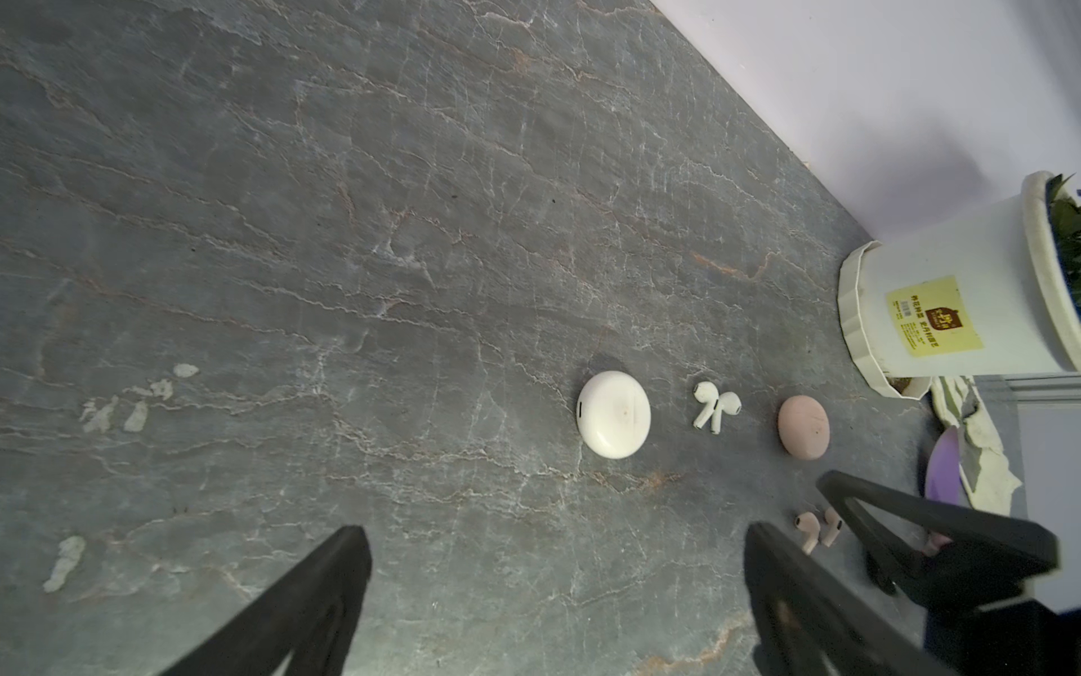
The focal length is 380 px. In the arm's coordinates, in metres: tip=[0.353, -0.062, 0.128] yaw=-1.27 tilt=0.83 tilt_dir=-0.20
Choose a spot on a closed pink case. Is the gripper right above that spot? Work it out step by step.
Closed pink case: pixel (803, 434)
Spot straight below the gripper: (436, 491)
Offset right in the image: about 0.286 m
Offset up in the image: about 0.024 m
Image right, in the arm's axes = (cos(yaw), sin(yaw)) = (cos(-1.27), sin(-1.27)) = (0.296, -0.955)
Image up, in the arm's axes = (-sin(yaw), cos(yaw)) = (0.955, 0.296)
Move = offset right * image right + offset up * image up = 0.286 * (0.296, -0.955) + 0.024 * (0.955, 0.296) = (0.108, -0.266) m
Target = tip + move = (0.353, -0.062) + (0.108, -0.266) = (0.461, -0.328) m
Length of the move = sqrt(0.108^2 + (-0.266)^2) = 0.287 m
Lined up (within 0.02 m)? 0.287 >= 0.02, so no
